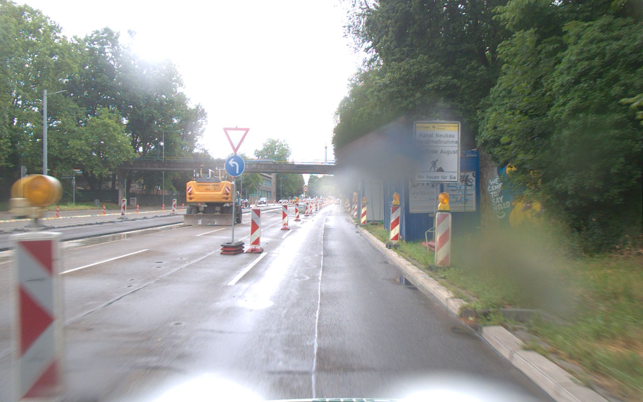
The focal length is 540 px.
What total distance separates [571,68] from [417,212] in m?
6.28

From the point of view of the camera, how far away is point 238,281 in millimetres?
10227

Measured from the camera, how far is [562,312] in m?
6.15

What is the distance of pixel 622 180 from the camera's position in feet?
39.3

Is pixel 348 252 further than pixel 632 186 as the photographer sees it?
Yes

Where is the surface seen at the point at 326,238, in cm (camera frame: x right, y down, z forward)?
(-1, 154, 2147)

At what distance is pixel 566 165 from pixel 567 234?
1.64 meters

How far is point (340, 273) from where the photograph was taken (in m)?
11.4

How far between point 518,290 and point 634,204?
19.2 feet

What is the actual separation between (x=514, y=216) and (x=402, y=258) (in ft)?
36.2

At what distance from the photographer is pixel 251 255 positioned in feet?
49.6

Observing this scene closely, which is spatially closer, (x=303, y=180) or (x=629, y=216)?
(x=629, y=216)

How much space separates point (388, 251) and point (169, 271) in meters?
6.56

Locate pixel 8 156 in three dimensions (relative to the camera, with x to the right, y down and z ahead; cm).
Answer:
(-3181, -387, 5397)

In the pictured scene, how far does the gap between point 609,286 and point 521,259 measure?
393 centimetres

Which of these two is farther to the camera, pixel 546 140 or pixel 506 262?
pixel 546 140

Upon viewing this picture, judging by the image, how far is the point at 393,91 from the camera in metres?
24.1

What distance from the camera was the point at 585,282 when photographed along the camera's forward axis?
326 inches

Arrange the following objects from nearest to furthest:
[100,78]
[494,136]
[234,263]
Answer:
1. [234,263]
2. [494,136]
3. [100,78]

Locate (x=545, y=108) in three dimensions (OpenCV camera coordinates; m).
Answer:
(5.87, -2.29, 14.50)

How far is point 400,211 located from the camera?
16.5 metres

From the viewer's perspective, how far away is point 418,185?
17224mm

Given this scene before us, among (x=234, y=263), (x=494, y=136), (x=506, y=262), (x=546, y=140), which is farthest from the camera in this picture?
(x=494, y=136)
